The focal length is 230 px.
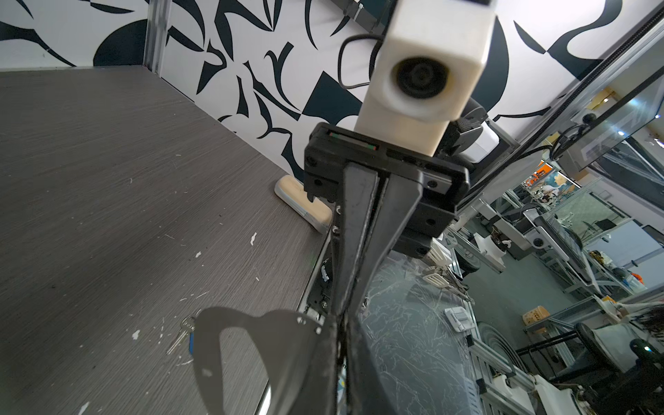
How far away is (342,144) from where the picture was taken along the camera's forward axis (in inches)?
5.40

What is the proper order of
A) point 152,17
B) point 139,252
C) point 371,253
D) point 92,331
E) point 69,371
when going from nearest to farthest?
point 371,253, point 69,371, point 92,331, point 139,252, point 152,17

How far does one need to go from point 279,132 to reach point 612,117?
79.3cm

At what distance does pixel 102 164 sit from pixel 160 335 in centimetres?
32.5

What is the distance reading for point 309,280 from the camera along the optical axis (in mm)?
523

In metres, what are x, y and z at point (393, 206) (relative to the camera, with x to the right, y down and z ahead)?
(0.027, 0.004, 0.119)

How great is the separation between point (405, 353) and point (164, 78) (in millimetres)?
1030

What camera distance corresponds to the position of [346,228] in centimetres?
11.4

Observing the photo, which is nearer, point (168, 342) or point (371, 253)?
point (371, 253)

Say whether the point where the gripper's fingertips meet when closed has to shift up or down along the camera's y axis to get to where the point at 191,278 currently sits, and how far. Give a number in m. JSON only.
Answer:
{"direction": "down", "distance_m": 0.076}

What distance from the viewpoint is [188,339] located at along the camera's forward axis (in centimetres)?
33.8

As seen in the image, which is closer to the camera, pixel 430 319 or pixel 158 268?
pixel 158 268

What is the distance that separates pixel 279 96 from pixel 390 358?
2.355 feet

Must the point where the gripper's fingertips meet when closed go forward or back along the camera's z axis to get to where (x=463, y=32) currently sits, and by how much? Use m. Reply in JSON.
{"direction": "back", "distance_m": 0.028}

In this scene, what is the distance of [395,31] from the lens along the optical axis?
66 mm

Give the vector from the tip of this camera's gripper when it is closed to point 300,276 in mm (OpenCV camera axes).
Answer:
(-89, 112, 423)

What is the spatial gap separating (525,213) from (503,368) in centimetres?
44.5

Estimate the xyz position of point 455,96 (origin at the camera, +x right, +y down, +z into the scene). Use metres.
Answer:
(0.039, -0.032, 0.079)

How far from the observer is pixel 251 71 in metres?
0.697

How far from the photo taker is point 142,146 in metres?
0.507

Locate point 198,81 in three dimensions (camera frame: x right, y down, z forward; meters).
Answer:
(-0.455, -0.349, 0.742)

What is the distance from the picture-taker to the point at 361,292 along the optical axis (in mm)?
105

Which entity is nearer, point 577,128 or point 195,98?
point 577,128

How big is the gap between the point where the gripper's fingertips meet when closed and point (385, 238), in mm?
44

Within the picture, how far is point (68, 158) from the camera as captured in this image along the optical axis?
40.6cm

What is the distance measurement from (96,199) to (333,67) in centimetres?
57.8

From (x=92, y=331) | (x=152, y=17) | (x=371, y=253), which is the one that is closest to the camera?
(x=371, y=253)
